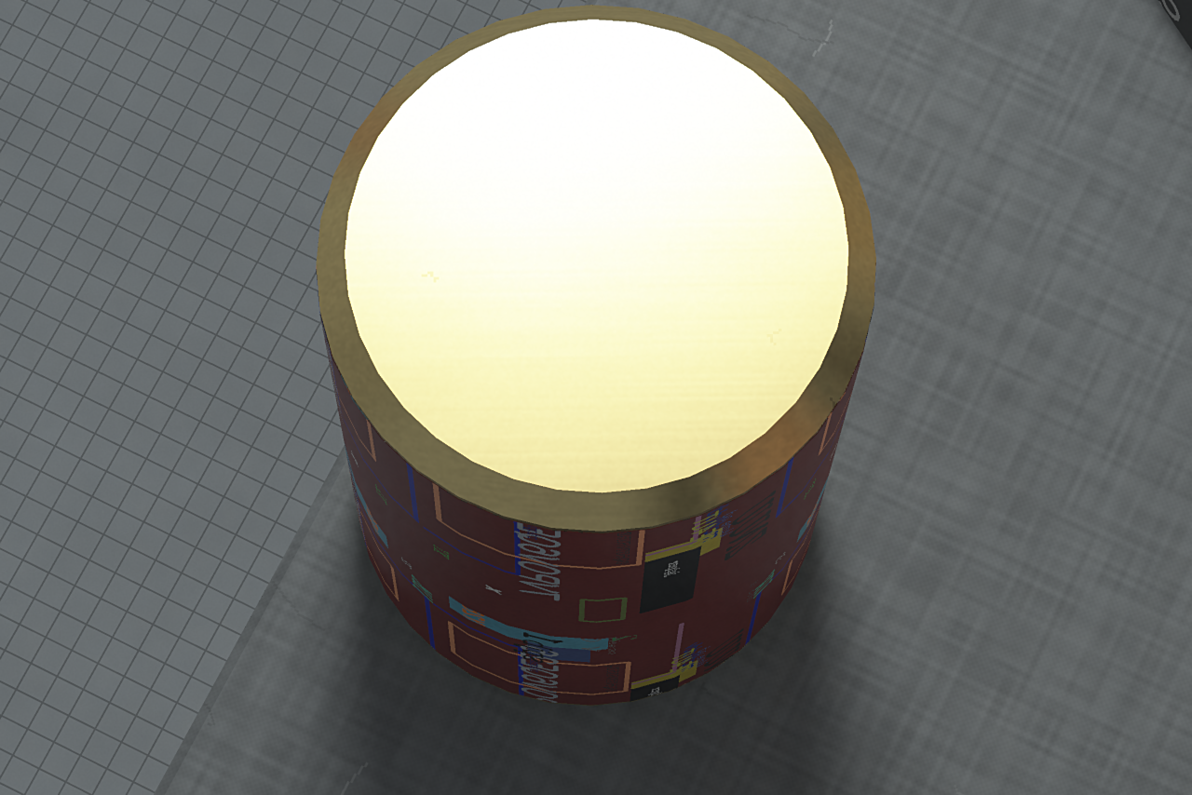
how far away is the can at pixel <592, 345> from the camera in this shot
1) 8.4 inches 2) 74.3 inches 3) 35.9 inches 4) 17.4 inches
4)
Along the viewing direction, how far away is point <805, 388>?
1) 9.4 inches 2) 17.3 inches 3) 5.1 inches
2)
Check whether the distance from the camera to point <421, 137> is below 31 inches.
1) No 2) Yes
2)
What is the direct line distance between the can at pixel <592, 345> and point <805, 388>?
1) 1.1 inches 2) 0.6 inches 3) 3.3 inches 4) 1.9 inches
1)
